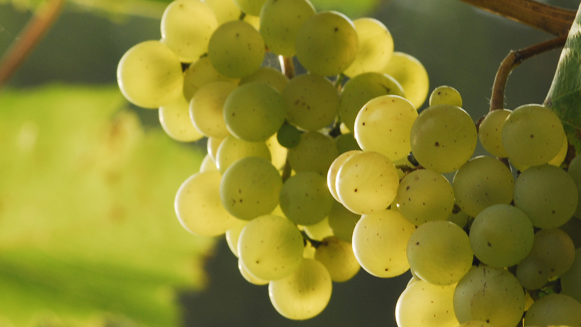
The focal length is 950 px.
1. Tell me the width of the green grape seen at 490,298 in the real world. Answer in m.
~0.015 m
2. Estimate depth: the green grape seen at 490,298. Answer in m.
~0.191 m
